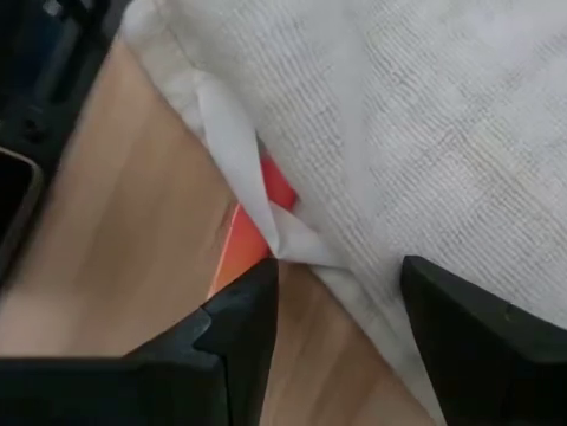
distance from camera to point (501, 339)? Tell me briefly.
From the viewpoint of this photo, point (501, 339) is 0.063 m away.
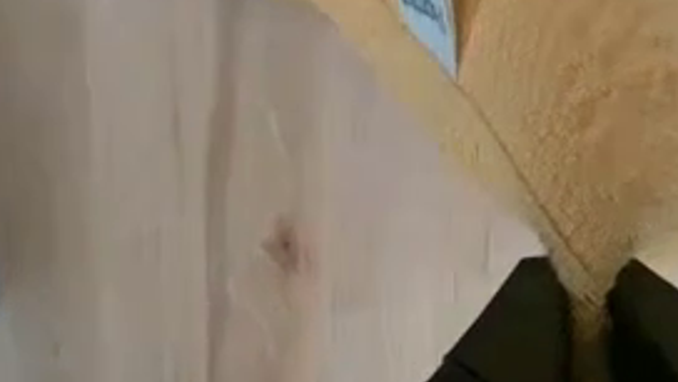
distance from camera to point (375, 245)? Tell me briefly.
From the viewpoint of this photo, point (375, 245) is 0.306 m away.
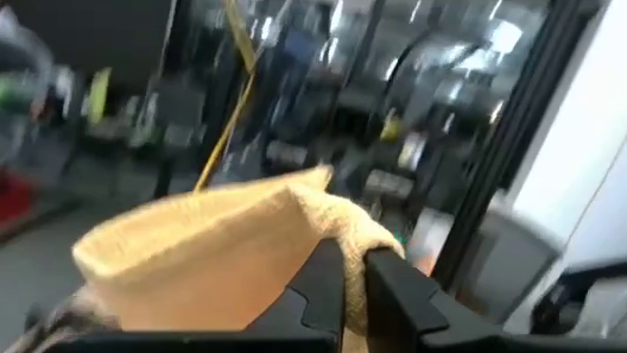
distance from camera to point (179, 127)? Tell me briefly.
From the viewpoint of this photo, point (179, 127) is 2.922 m away.
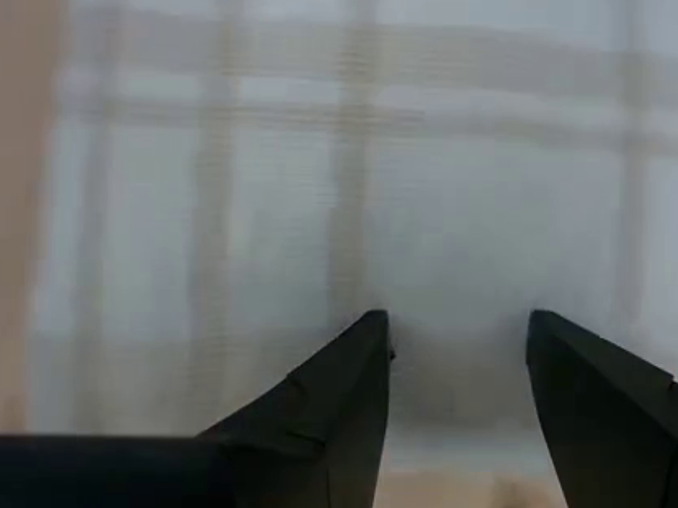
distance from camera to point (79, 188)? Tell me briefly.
From the viewpoint of this photo, point (79, 188) is 0.143 m away.
